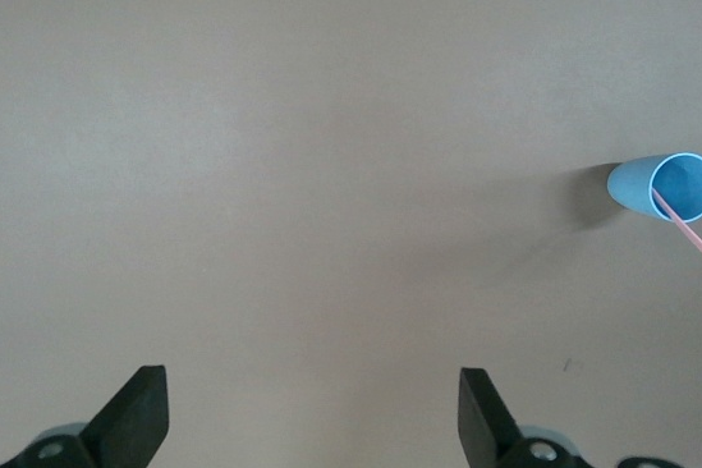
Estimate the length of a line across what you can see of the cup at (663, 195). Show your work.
Physical size ≈ 7.0 cm
Edge pixels: (663, 155), (663, 219)
Size in pixels = 219 − 155 = 64 px
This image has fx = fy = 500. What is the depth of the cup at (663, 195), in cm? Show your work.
Distance = focal length × physical size / size in pixels = 500 × 7.0 / 64 = 54.7 cm
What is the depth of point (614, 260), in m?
0.653
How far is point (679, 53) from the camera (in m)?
0.629
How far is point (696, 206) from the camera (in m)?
0.545
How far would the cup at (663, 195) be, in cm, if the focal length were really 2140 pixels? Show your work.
Distance = focal length × physical size / size in pixels = 2140 × 7.0 / 64 = 234.1 cm
